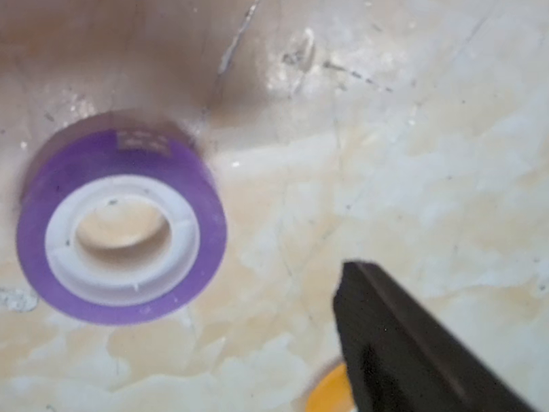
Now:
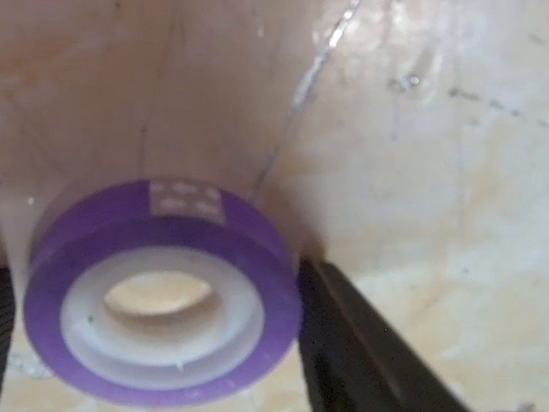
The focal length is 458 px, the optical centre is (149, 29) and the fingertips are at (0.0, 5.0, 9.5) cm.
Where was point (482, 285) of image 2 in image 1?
[360, 220]
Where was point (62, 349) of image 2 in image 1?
[45, 268]
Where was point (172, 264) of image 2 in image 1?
[132, 190]
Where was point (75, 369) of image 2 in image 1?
[53, 287]
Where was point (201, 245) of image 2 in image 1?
[154, 174]
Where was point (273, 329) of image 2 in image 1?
[207, 247]
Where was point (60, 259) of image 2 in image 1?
[47, 187]
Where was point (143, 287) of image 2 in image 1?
[108, 222]
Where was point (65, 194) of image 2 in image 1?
[53, 140]
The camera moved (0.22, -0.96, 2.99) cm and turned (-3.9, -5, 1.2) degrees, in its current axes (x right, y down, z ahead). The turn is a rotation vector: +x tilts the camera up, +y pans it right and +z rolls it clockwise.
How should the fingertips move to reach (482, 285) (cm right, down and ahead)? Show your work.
Same point in image 1: (360, 220)
Lens distortion: small
Without the rotation = (360, 220) rotated by (3.9, 5, -1.2) degrees = (408, 187)
Shift in y = 187 - 285 = -98 px
Pixels from centre = 187 - 29 = 158 px
Depth = (focal length * move down - pixels from centre * move ahead) / shift = (458 * (-0.96) - 158 * 2.99) / (-98) = (-439.68 - 472.42) / (-98) = -912.1 / (-98) = 9.3 cm
Right of the camera ≈ 6.8 cm
Down from the camera ≈ 4.9 cm
Offset = (right, down, depth) - fingertips = (6.8, 4.9, 9.3) - (0.0, 5.0, 9.5) = (6.8, -0.1, -0.2) cm
Between the fingers? no
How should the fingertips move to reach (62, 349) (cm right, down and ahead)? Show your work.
Same point in image 1: (45, 268)
Lens distortion: small
Without the rotation = (45, 268) rotated by (3.9, 5, -1.2) degrees = (93, 228)
Shift in y = 228 - 349 = -121 px
Pixels from centre = 228 - 29 = 199 px
Depth = (focal length * move down - pixels from centre * move ahead) / shift = (458 * (-0.96) - 199 * 2.99) / (-121) = (-439.68 - 595.01) / (-121) = -1034.69 / (-121) = 8.6 cm
Right of the camera ≈ -1.6 cm
Down from the camera ≈ 5.6 cm
Offset = (right, down, depth) - fingertips = (-1.6, 5.6, 8.6) - (0.0, 5.0, 9.5) = (-1.6, 0.6, -0.9) cm
Between the fingers? yes
